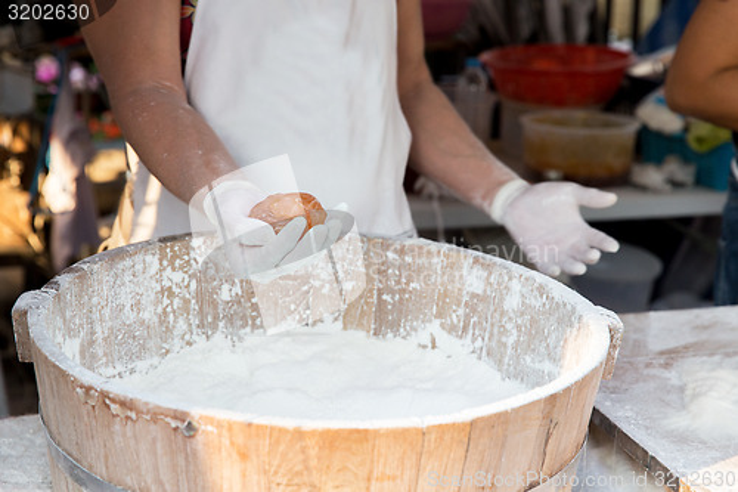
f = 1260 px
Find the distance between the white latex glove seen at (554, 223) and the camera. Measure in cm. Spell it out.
One hundred eighty-one centimetres.
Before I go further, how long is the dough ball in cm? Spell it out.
Nine centimetres.
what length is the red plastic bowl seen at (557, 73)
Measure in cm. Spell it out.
Thirty-four centimetres.
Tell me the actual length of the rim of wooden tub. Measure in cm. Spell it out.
Fifty-nine centimetres.
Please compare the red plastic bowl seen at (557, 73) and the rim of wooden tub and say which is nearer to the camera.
The rim of wooden tub.
